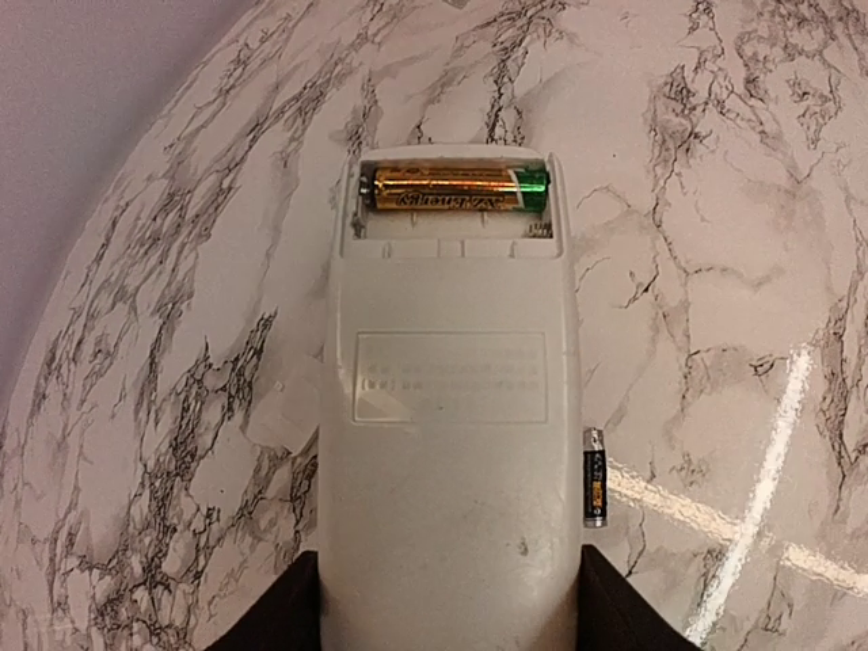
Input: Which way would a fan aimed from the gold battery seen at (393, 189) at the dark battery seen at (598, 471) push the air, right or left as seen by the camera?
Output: right
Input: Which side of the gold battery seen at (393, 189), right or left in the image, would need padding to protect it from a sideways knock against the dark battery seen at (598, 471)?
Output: right
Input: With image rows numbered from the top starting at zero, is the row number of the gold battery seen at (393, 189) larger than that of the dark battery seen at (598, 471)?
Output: no
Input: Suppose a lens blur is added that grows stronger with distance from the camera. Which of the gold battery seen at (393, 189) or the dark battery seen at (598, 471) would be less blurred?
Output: the gold battery
